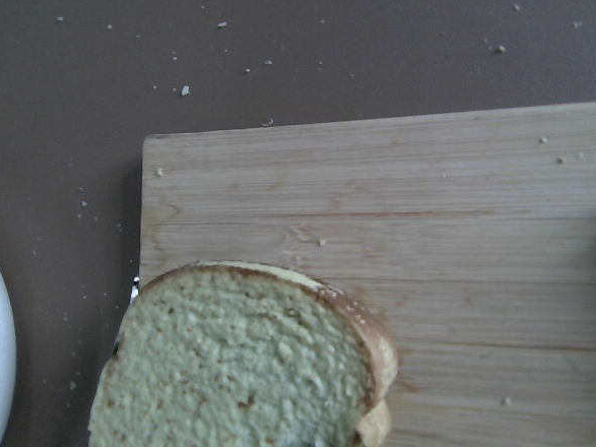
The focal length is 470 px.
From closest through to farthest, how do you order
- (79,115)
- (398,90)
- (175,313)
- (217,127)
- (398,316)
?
(175,313)
(398,316)
(398,90)
(217,127)
(79,115)

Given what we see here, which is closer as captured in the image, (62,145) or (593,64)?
(593,64)

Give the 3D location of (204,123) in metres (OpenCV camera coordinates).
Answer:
(-0.045, -0.049, 0.229)

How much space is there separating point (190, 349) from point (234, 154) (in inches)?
3.51

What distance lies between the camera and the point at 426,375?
6.79 inches

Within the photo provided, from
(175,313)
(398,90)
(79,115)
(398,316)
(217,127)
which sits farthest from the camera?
(79,115)

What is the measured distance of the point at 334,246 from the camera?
0.610 ft

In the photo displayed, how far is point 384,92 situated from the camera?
20.6 centimetres

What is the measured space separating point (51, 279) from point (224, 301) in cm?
14.5

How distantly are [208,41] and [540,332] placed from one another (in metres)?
0.195

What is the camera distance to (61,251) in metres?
0.245

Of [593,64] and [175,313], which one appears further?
[593,64]

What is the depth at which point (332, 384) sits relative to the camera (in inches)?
5.25

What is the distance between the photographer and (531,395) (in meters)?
0.163

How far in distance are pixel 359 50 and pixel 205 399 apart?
0.518 feet

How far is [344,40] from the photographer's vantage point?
213 mm

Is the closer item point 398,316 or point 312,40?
point 398,316

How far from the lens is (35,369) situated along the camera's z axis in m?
0.243

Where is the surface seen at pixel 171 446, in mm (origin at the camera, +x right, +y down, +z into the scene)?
(-39, 68, 144)

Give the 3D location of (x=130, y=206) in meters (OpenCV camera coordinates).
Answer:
(-0.083, -0.008, 0.236)

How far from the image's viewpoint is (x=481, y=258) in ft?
0.560

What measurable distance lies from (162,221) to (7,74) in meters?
0.144

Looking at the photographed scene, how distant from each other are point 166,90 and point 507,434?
0.211 m
